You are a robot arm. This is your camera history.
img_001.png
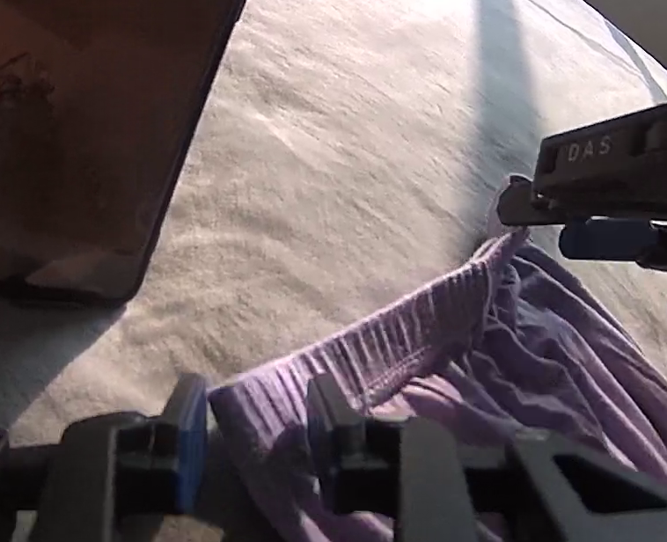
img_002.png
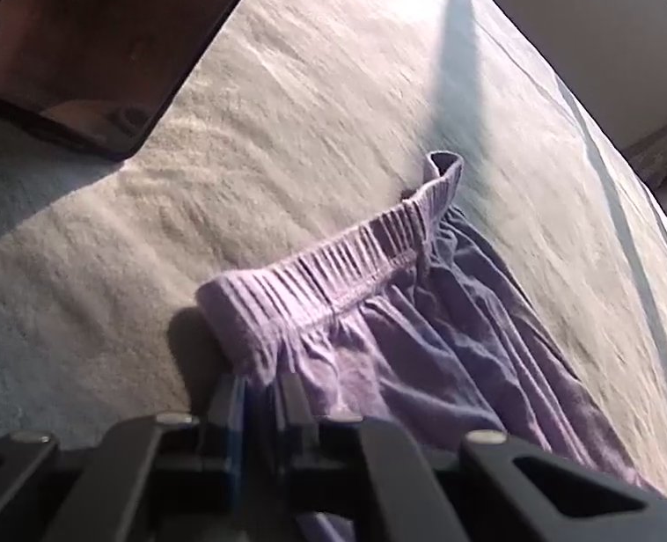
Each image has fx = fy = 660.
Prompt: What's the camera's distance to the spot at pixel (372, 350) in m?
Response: 0.209 m.

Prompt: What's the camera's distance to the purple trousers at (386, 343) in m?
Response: 0.217 m.

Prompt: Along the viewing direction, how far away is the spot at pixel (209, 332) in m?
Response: 0.174 m.

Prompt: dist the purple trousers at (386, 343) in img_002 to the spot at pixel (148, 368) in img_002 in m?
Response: 0.089 m.

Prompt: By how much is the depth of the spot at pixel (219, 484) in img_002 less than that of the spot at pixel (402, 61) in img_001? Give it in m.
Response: 0.325 m.

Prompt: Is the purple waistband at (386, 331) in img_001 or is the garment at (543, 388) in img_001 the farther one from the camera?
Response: The garment.

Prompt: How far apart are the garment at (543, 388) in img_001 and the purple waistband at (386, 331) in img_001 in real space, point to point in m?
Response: 0.074 m.

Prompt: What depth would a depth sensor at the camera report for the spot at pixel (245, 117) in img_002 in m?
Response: 0.254 m.

